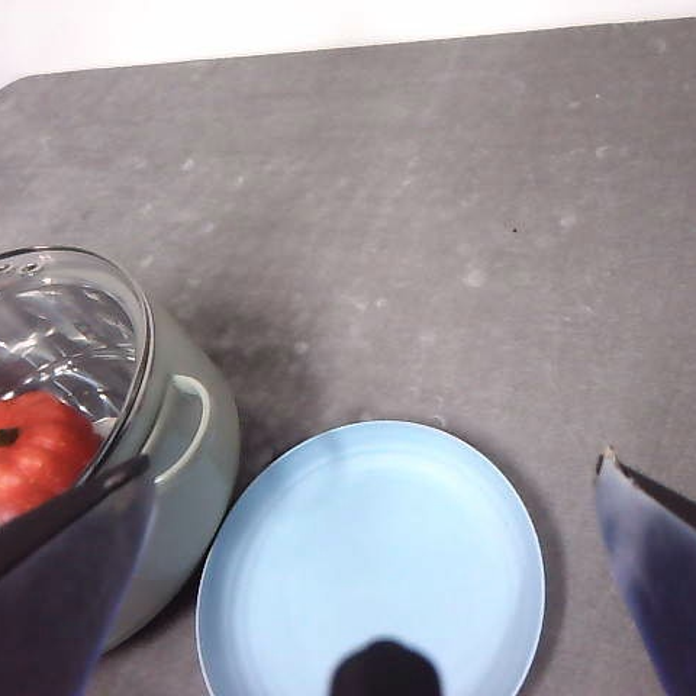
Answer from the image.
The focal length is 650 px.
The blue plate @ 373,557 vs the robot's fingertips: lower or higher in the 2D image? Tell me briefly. The blue plate @ 373,557 is lower in the 2D image.
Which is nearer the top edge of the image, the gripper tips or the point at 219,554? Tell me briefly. The gripper tips are closer to the top edge than the point at 219,554.
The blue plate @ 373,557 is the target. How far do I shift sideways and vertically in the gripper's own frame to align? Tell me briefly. It's 0.1 centimeters left and 18.9 centimeters down.
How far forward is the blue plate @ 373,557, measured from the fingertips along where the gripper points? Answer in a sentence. The forward offset of the blue plate @ 373,557 from the gripper's fingertips along the gripper's pointing direction is 20.6 centimeters.
